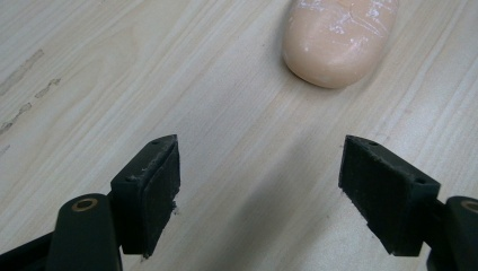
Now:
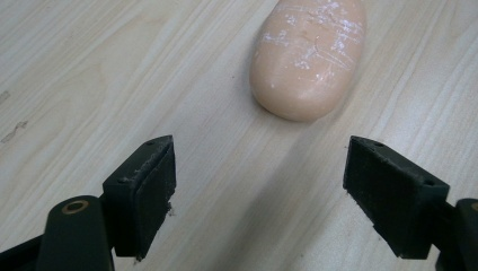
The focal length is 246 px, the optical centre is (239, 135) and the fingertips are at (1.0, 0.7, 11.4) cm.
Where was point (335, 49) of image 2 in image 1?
[369, 16]
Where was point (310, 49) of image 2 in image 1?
[345, 14]
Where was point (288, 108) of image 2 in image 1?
[320, 72]
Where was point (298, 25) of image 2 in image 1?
out of view
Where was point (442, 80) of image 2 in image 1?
[471, 57]
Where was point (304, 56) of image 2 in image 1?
[339, 21]
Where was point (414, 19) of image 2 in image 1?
out of view
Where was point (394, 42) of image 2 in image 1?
[424, 18]
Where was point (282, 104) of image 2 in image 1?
[315, 67]
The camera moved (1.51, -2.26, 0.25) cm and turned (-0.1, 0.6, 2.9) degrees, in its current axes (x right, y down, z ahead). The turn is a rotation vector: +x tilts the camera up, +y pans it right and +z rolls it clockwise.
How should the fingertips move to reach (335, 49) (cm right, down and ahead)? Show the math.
In image 1: (369, 16)
Lens distortion: small
Corrected for the turn = (369, 16) rotated by (0.1, -0.6, -2.9) degrees = (360, 10)
Disparity in y = 10 - 49 = -39 px
Pixels from centre = 10 - 135 = -125 px
Depth = (focal length * move down - pixels from centre * move ahead) / disparity = (246 * (-2.26) - (-125) * 0.25) / (-39) = (-555.96 - (-31.25)) / (-39) = -524.71 / (-39) = 13.5 cm
Right of the camera = (x - centre x) * depth / focal length = (335 - 239) * 13.5 / 246 = 5.3 cm
Down from the camera = (y - centre y) * depth / focal length = (49 - 135) * 13.5 / 246 = -4.7 cm
Offset = (right, down, depth) - fingertips = (5.3, -4.7, 13.5) - (1.0, 0.7, 11.4) = (4.3, -5.4, 2.1) cm
Between the fingers? no
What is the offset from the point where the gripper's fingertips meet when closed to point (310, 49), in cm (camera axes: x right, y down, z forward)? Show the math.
In image 1: (345, 14)
Lens distortion: small
Corrected for the turn = (345, 14) rotated by (0.1, -0.6, -2.9) degrees = (336, 9)
Disparity in y = 9 - 49 = -40 px
Pixels from centre = 9 - 135 = -126 px
Depth = (focal length * move down - pixels from centre * move ahead) / disparity = (246 * (-2.26) - (-126) * 0.25) / (-40) = (-555.96 - (-31.5)) / (-40) = -524.46 / (-40) = 13.1 cm
Right of the camera = (x - centre x) * depth / focal length = (310 - 239) * 13.1 / 246 = 3.8 cm
Down from the camera = (y - centre y) * depth / focal length = (49 - 135) * 13.1 / 246 = -4.6 cm
Offset = (right, down, depth) - fingertips = (3.8, -4.6, 13.1) - (1.0, 0.7, 11.4) = (2.8, -5.3, 1.7) cm
Between the fingers? no
